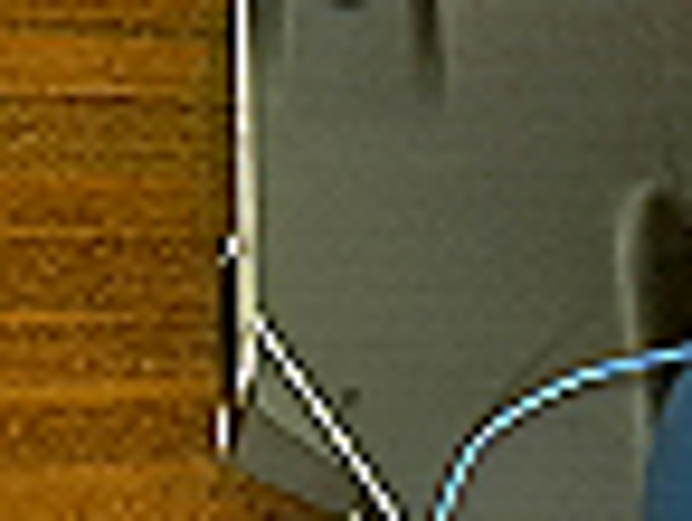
depth at the spot at (393, 506): 41cm.
dist the spot at (298, 127) to the spot at (346, 203): 5cm.
distance from camera to the spot at (346, 203): 44cm.
the spot at (260, 71) distance from the spot at (450, 61): 10cm.
3D distance between the spot at (393, 506) and the spot at (289, 108): 21cm.
range to the spot at (450, 61): 46cm.
viewer distance to the spot at (298, 127): 45cm.
